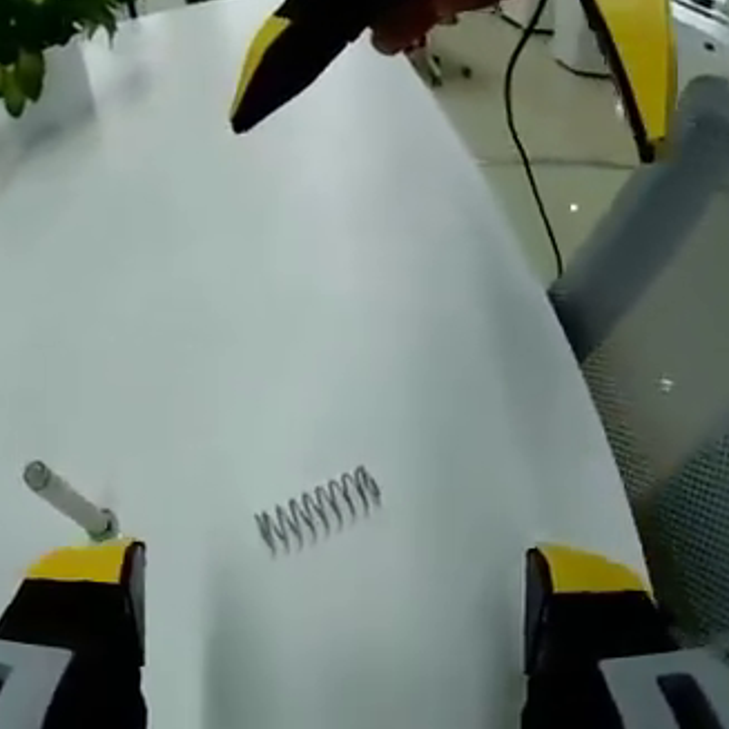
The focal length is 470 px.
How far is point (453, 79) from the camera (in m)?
2.669
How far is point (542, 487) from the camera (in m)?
0.189
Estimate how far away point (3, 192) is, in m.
0.434
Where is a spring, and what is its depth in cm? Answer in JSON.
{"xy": [315, 509], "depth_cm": 19.1}
